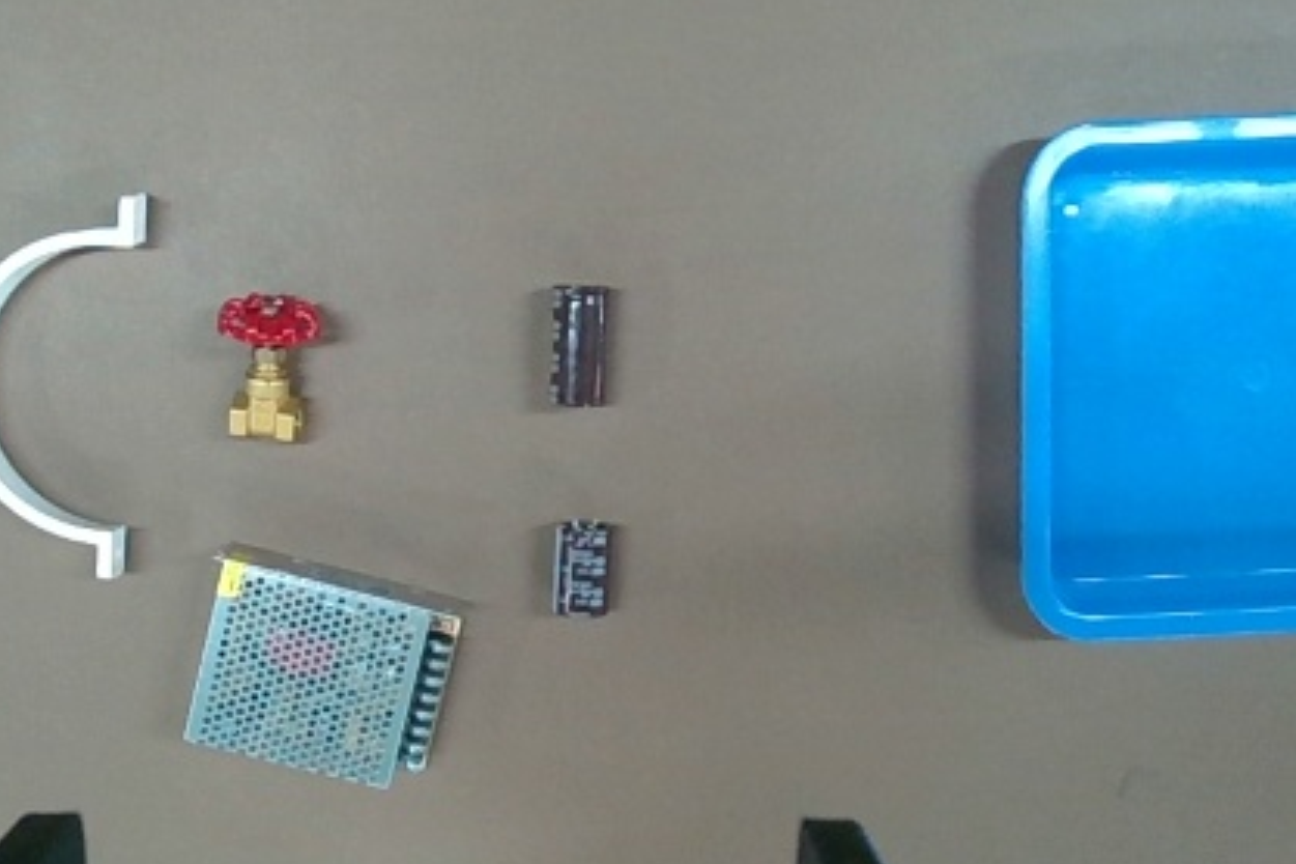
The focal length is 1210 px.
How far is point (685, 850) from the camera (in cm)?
66.6
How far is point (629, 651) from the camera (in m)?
0.654
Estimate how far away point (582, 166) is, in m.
0.628
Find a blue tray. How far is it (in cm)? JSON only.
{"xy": [1263, 293], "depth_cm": 63.2}
